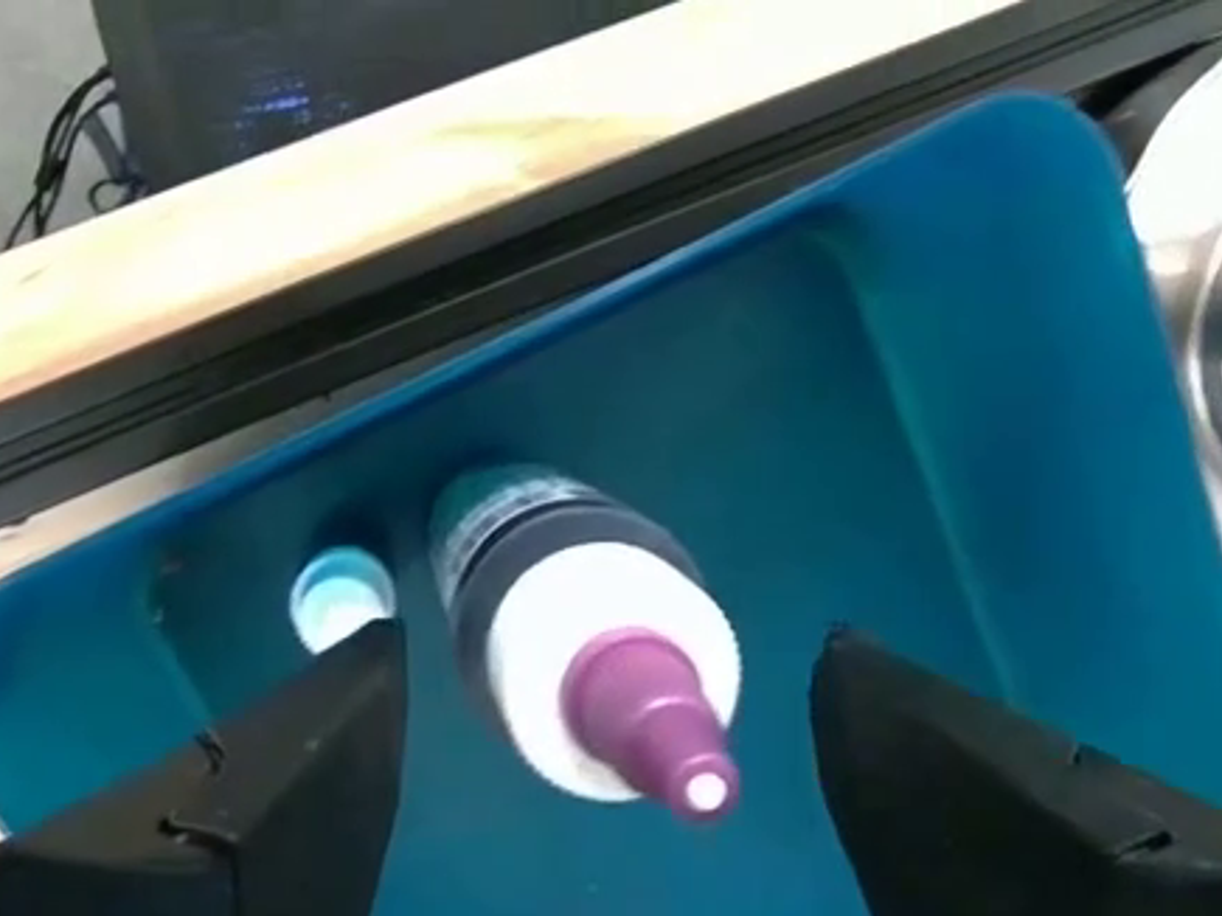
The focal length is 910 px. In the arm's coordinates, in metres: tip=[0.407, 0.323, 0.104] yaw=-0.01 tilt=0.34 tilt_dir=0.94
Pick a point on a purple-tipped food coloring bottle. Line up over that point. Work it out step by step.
Purple-tipped food coloring bottle: at (588, 656)
Going straight down, the gripper lands at: (628, 672)
Error right in the picture ≈ -0.007 m
Error up in the picture ≈ 0.005 m
Picture right, in the arm's axes = (cos(yaw), sin(yaw)) = (cos(-0.01), sin(-0.01)) = (1.000, -0.010)
Picture up, in the arm's axes = (-sin(yaw), cos(yaw)) = (0.010, 1.000)
Move = error right · picture right + error up · picture up = -0.007 · (1.000, -0.010) + 0.005 · (0.010, 1.000) = (-0.007, 0.005) m
Goal = tip + move = (0.407, 0.323) + (-0.007, 0.005) = (0.400, 0.328) m
Length of the move = √((-0.007)² + 0.005²) = 0.009 m
Already lined up (within 0.02 m)? 0.009 < 0.02, so yes
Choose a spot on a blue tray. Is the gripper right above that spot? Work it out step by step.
Blue tray: at (959, 422)
Going straight down, the gripper lands at: (628, 672)
Error right in the picture ≈ 0.096 m
Error up in the picture ≈ 0.032 m
Picture right, in the arm's axes = (cos(yaw), sin(yaw)) = (cos(-0.01), sin(-0.01)) = (1.000, -0.010)
Picture up, in the arm's axes = (-sin(yaw), cos(yaw)) = (0.010, 1.000)
Move = error right · picture right + error up · picture up = 0.096 · (1.000, -0.010) + 0.032 · (0.010, 1.000) = (0.096, 0.031) m
Goal = tip + move = (0.407, 0.323) + (0.096, 0.031) = (0.503, 0.354) m
Length of the move = √(0.096² + 0.031²) = 0.101 m
Lined up (within 0.02 m)? 0.101 ≥ 0.02, so no
